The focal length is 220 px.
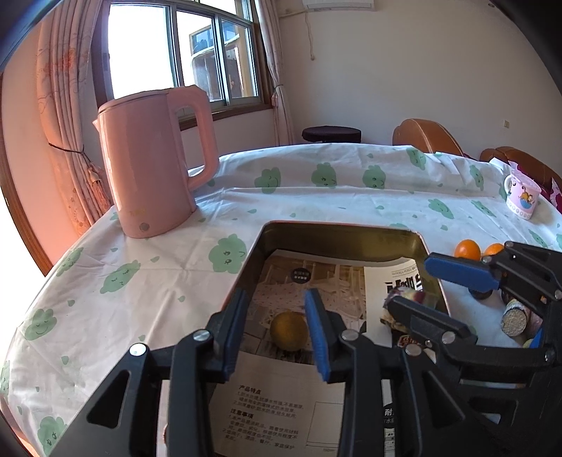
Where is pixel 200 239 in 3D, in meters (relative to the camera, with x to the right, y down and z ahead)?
(-0.098, -0.002, 0.269)

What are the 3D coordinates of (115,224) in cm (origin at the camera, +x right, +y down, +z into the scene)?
(-28.1, -2.8, 30.2)

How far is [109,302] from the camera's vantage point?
18.6 centimetres

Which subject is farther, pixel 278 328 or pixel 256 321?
pixel 256 321

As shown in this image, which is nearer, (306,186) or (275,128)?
(306,186)

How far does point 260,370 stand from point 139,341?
0.369 feet

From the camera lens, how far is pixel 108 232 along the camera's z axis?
287 millimetres

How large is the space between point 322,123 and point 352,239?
7.907 feet

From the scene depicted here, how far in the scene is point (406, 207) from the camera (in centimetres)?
28.1

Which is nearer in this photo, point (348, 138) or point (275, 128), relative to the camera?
point (348, 138)

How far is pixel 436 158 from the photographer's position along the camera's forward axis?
0.34 m

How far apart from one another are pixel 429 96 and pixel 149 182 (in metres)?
2.65

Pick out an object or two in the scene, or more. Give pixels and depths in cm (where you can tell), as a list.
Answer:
- pink kettle (151,165): 25.1 cm
- stool (332,134): 174.0 cm
- metal tray (337,236): 19.4 cm
- pink mug (522,197)
- round yellow-brown fruit (289,331): 13.6 cm

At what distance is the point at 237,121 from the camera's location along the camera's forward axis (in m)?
1.53

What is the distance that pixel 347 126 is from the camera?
206.6 cm

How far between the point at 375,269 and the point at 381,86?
2449mm

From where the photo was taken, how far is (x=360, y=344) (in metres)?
0.07

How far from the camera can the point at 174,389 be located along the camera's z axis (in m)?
0.05
